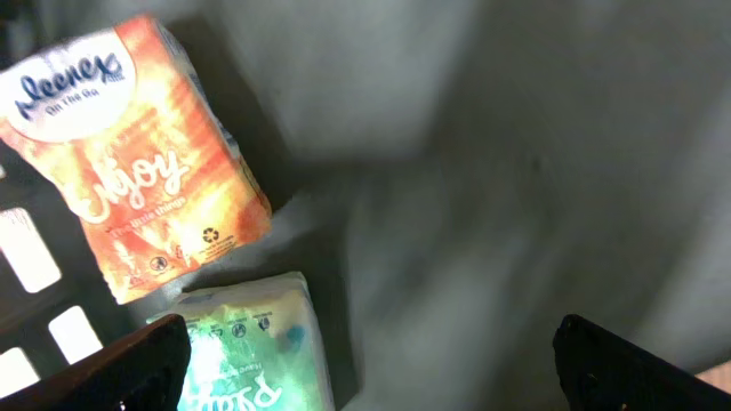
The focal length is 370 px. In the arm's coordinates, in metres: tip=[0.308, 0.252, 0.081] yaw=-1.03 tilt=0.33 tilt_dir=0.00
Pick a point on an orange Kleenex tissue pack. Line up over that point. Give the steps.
Orange Kleenex tissue pack: at (126, 148)
Where the gripper would land: (340, 263)
Gap right in the image: about -0.065 m
Gap up in the image: about 0.047 m
Image right, in the arm's axes = (cos(yaw), sin(yaw)) = (cos(-1.03), sin(-1.03)) = (0.515, -0.857)
Image up, in the arm's axes = (-sin(yaw), cos(yaw)) = (0.857, 0.515)
Move = gap right * image right + gap up * image up = -0.065 * (0.515, -0.857) + 0.047 * (0.857, 0.515) = (0.007, 0.080) m
Target = tip + move = (0.308, 0.252) + (0.007, 0.080) = (0.315, 0.332) m
Distance to move = sqrt(0.007^2 + 0.080^2) = 0.080 m
Lined up before the move (within 0.02 m)? 0.080 >= 0.02, so no
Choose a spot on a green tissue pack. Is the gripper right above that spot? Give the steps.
Green tissue pack: at (246, 348)
Where the gripper would land: (340, 263)
Gap right in the image: about -0.035 m
Gap up in the image: about -0.020 m
Image right, in the arm's axes = (cos(yaw), sin(yaw)) = (cos(-1.03), sin(-1.03)) = (0.515, -0.857)
Image up, in the arm's axes = (-sin(yaw), cos(yaw)) = (0.857, 0.515)
Move = gap right * image right + gap up * image up = -0.035 * (0.515, -0.857) + (-0.020) * (0.857, 0.515) = (-0.035, 0.020) m
Target = tip + move = (0.308, 0.252) + (-0.035, 0.020) = (0.273, 0.272) m
Distance to move = sqrt((-0.035)^2 + 0.020^2) = 0.040 m
Lined up (within 0.02 m)? 0.040 >= 0.02, so no
